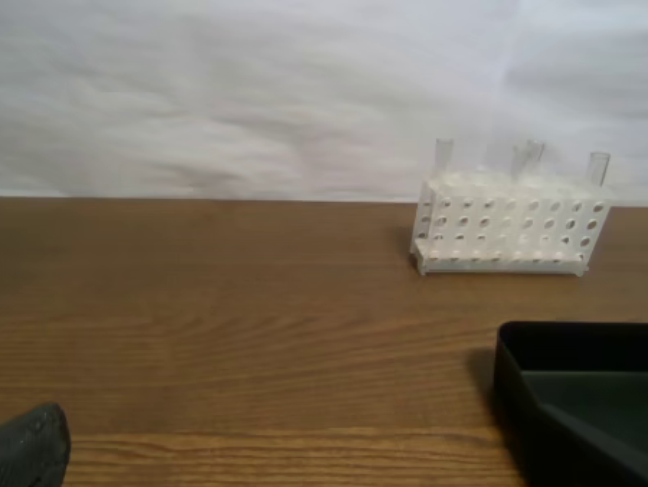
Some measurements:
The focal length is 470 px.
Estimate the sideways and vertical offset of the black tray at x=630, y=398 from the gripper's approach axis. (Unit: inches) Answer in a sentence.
The alignment correction needed for the black tray at x=630, y=398 in the tool frame is 9.6 in right and 6.6 in down.

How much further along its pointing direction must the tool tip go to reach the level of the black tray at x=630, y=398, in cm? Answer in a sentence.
Along the tool axis, the black tray at x=630, y=398 sits beyond the tool tip by 19.7 cm.

